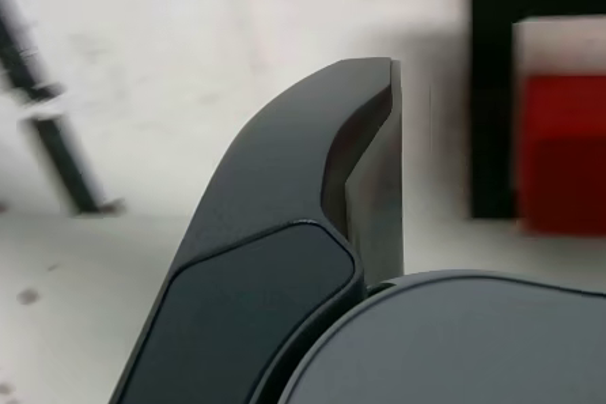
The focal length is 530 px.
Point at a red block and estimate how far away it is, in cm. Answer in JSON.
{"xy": [595, 147], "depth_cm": 15.2}
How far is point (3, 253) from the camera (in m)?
0.278
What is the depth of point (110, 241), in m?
0.261
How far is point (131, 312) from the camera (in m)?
0.291
